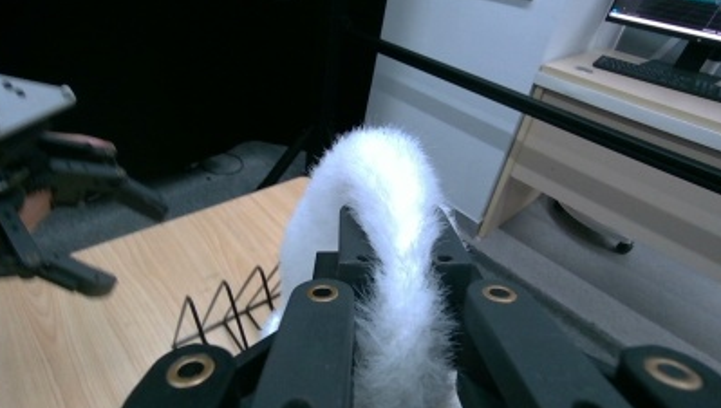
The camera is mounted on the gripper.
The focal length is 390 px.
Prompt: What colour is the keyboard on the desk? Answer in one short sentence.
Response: The keyboard is black.

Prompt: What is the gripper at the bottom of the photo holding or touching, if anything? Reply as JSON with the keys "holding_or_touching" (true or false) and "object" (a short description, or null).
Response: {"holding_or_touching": true, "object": "fluffy white item"}

Prompt: Is point [514, 145] or is the rack near [230, 309] the farther one from the camera?
Response: Point [514, 145].

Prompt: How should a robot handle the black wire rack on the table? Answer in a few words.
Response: Grip a wire gently, avoid bending it.

